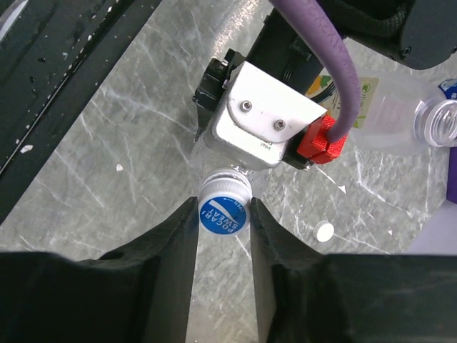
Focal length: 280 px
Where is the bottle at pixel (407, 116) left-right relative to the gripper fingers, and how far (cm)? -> 16 cm to the right.
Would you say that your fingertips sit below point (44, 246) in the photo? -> No.
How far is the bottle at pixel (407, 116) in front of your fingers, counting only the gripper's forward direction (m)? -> 0.12 m.
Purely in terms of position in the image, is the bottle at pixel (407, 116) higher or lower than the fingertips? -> In the image, the bottle at pixel (407, 116) appears higher than the fingertips.
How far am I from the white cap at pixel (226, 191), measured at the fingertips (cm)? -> The white cap at pixel (226, 191) is 1 cm away.
